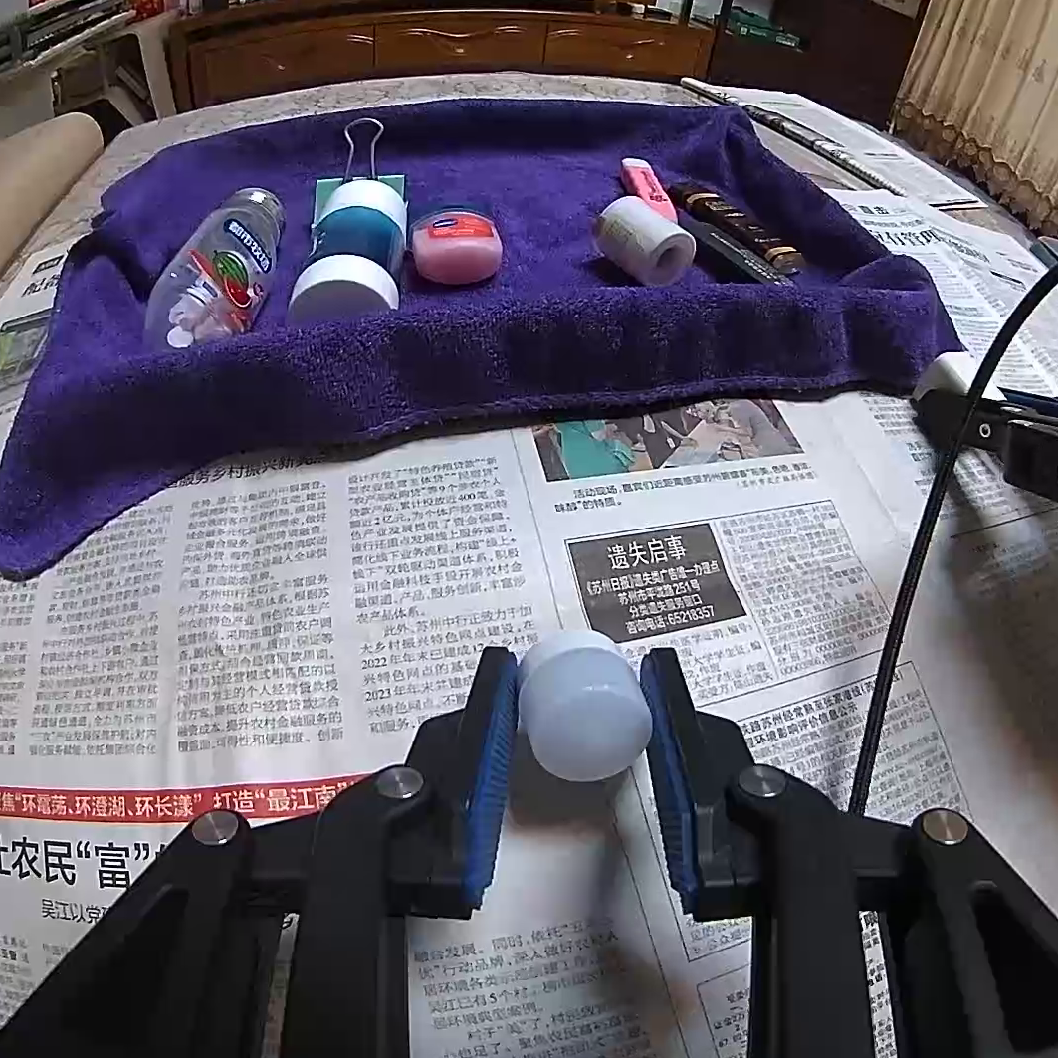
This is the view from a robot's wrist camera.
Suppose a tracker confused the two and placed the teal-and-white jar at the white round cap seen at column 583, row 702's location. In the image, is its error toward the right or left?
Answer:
right
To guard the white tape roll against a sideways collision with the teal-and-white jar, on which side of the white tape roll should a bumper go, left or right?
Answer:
left
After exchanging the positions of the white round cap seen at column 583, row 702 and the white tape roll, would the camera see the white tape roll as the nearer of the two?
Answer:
yes
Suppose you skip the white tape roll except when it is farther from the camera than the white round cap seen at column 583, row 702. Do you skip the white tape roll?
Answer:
no
